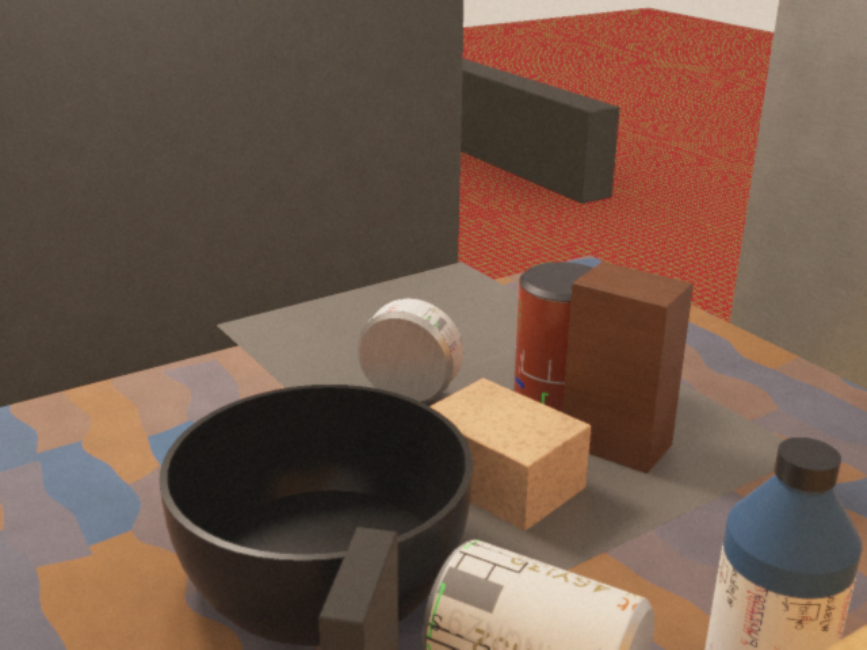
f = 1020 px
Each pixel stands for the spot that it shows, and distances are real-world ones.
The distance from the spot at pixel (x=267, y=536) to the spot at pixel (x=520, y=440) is 18.4 cm.
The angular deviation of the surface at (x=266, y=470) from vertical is 21 degrees.
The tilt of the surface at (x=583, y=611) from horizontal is 15 degrees.
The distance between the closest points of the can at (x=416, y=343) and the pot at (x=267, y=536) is 11.3 cm.
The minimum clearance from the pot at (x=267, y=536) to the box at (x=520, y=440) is 2.3 cm.
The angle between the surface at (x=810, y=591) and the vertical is 0 degrees.
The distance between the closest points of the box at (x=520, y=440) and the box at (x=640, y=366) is 3.5 cm.
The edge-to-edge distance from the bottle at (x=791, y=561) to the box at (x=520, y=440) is 15.3 cm.
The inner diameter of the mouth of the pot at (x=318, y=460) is 18.3 cm.
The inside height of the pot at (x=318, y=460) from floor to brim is 7.5 cm.
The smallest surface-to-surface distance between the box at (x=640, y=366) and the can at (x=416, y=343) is 9.6 cm.
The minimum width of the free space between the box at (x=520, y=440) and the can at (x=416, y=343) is 4.3 cm.
